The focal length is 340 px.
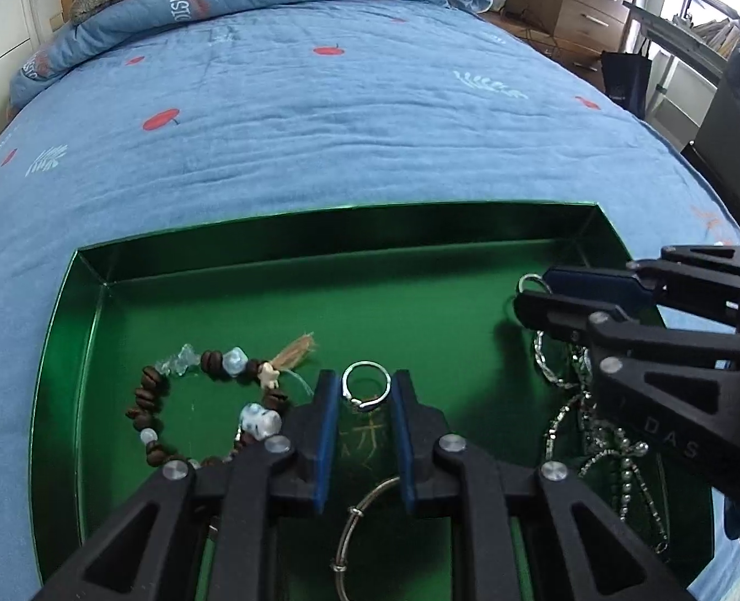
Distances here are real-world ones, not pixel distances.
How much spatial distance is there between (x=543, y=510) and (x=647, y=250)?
24.8 cm

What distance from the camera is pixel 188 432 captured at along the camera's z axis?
0.122 meters

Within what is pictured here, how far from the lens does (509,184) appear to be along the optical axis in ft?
0.735

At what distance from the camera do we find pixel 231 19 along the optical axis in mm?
552

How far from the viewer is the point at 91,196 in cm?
20.0

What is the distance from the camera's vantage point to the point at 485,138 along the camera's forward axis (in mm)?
263

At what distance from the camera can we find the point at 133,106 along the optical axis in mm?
293

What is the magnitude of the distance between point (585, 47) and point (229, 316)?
1792 mm

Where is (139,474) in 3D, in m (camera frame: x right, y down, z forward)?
(-0.100, 0.077, 0.108)

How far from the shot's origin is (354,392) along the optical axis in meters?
0.136

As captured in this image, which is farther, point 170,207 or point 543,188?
point 543,188

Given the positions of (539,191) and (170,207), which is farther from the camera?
(539,191)

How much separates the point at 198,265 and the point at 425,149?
0.185 meters

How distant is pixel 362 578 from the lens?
9.6 centimetres

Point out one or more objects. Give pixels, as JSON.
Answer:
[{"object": "green tray", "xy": [67, 337]}, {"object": "small ring", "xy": [366, 387]}]

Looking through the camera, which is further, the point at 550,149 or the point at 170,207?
the point at 550,149

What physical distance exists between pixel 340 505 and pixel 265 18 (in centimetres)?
84.1

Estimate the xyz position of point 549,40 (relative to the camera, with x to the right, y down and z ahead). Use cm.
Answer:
(76.3, -108.2, 95.5)
